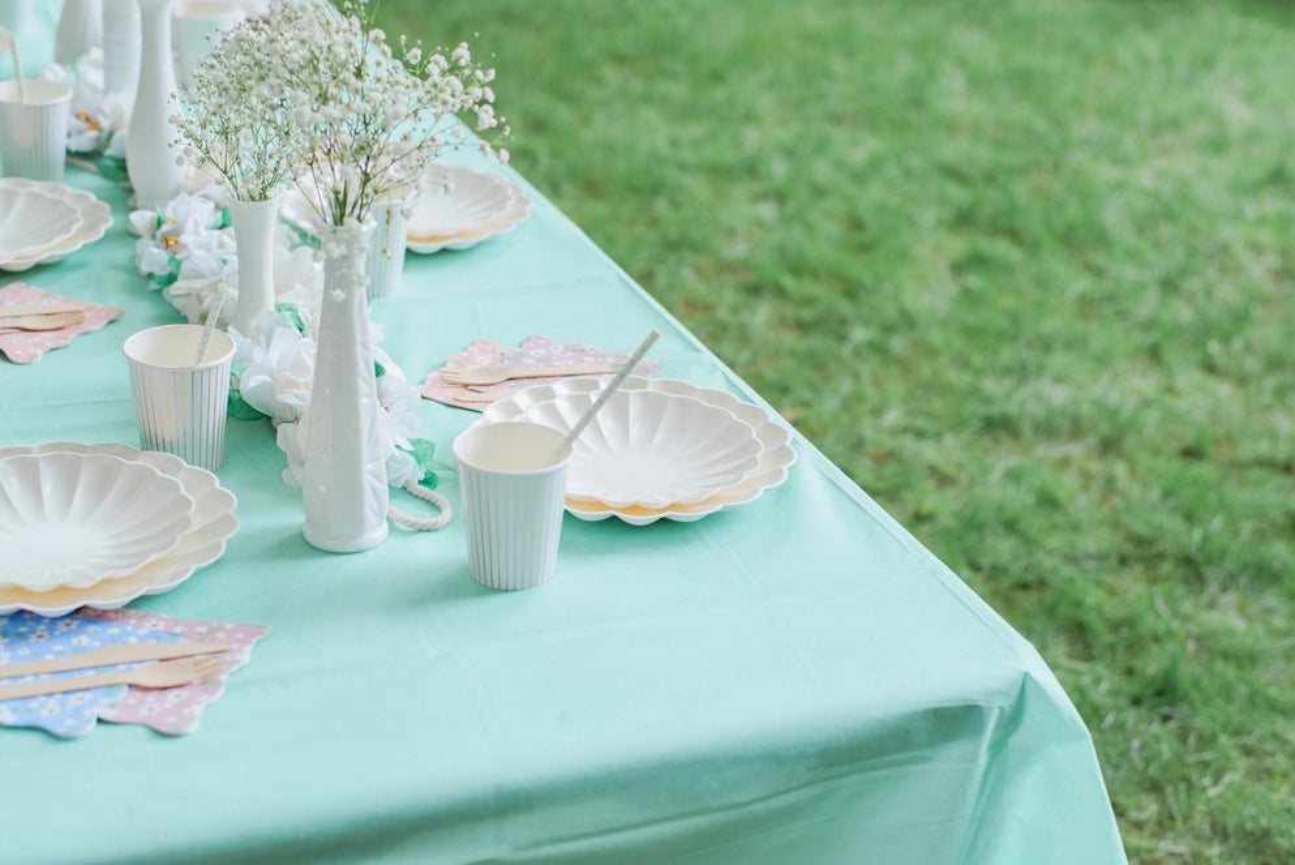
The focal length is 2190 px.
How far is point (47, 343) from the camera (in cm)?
169.5
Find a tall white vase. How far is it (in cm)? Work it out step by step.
Location: (343, 409)
Opposite edges: (346, 226), (346, 552)
Size in the image = 552 - 226 = 326 px
True size ≈ 21.2 cm
Distance from the camera = focal length · true size / size in the image = 2190 · 21.2 / 326 = 142.4 cm
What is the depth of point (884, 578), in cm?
145.6
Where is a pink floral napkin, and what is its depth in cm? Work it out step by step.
Location: (520, 358)
Opposite edges: (424, 381), (659, 360)
Size in the image = √((659 - 424)² + (381 - 360)²) = 236 px
True size ≈ 18.6 cm
Distance from the camera = focal length · true size / size in the image = 2190 · 18.6 / 236 = 172.6 cm
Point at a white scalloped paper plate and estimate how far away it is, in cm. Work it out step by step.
Location: (691, 512)
Opposite edges: (483, 412), (788, 467)
Size in the image = √((788 - 483)² + (467 - 412)²) = 310 px
True size ≈ 22.2 cm
Distance from the camera = focal length · true size / size in the image = 2190 · 22.2 / 310 = 156.8 cm
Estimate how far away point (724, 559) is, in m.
1.469
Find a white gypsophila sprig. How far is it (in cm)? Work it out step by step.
Location: (239, 115)
Opposite edges: (231, 28), (248, 200)
Size in the image = √((248 - 231)² + (200 - 28)²) = 173 px
True size ≈ 11.8 cm
Distance from the camera = focal length · true size / size in the image = 2190 · 11.8 / 173 = 149.4 cm
